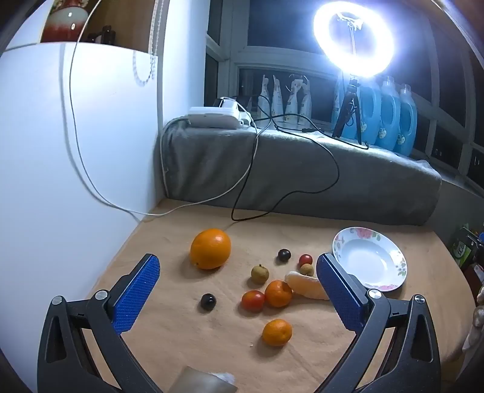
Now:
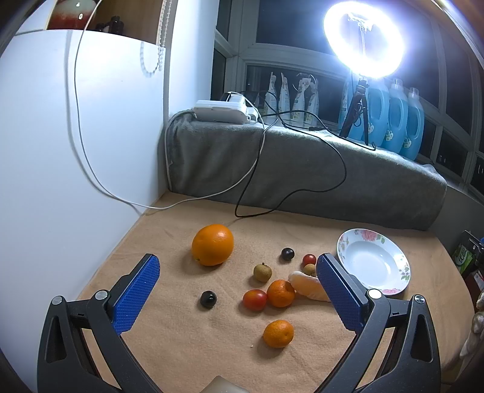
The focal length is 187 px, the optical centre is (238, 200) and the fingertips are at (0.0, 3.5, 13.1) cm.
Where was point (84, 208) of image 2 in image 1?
[83, 216]
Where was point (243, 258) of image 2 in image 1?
[240, 261]
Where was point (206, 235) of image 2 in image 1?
[204, 239]
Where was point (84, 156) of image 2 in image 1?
[82, 166]
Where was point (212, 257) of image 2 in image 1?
[210, 261]
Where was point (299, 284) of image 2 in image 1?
[296, 284]
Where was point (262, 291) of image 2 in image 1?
[260, 292]
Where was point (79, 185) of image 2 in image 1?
[77, 194]
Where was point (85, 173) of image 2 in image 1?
[83, 183]
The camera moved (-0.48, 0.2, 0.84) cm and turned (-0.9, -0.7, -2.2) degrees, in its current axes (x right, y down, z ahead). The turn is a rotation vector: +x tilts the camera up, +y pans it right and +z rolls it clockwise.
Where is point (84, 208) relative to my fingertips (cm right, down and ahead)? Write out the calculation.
Same point in image 1: (83, 216)
Lens distortion: too large to triangulate
Depth ≈ 21.0 cm
Right of the camera ≈ -23.3 cm
Down from the camera ≈ 1.1 cm
From the fingertips = (right, down, depth) − fingertips = (-23.3, 1.1, 21.0) − (0.0, 3.5, 13.1) = (-23.3, -2.4, 7.9) cm
Would closing now pinch that exact spot? no
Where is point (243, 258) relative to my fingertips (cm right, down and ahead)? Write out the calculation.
Same point in image 1: (240, 261)
Lens distortion: small
Corrected for the turn = (240, 261) rotated by (0.9, 0.7, 2.2) degrees = (240, 258)
Disparity in x = 240 − 243 = -3 px, too small to triangulate
Depth ≈ 31.0 cm
Right of the camera ≈ 0.9 cm
Down from the camera ≈ 9.9 cm
From the fingertips = (right, down, depth) − fingertips = (0.9, 9.9, 31.0) − (0.0, 3.5, 13.1) = (0.9, 6.4, 17.9) cm
Would closing now pinch that exact spot? no
